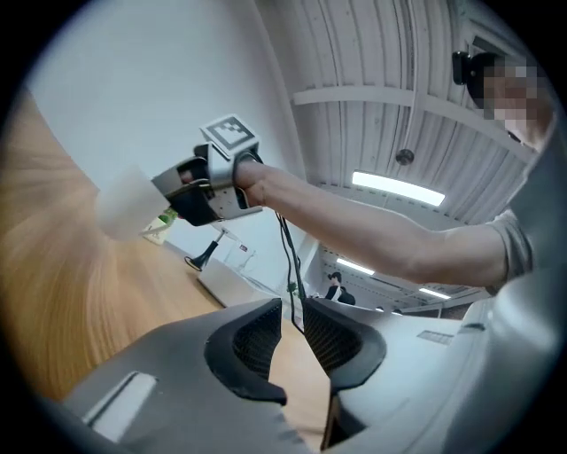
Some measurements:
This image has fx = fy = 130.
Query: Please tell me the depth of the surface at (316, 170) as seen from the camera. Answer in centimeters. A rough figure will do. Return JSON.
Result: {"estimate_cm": 240}
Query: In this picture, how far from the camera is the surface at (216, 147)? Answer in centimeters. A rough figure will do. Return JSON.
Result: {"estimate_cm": 15}
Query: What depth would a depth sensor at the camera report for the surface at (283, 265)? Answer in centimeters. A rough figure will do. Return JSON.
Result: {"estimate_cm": 274}
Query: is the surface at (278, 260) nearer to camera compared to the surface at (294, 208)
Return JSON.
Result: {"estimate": false}
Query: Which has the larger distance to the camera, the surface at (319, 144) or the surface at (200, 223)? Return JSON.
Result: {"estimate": "surface at (319, 144)"}
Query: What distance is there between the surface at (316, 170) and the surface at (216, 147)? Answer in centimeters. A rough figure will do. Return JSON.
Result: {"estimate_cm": 254}
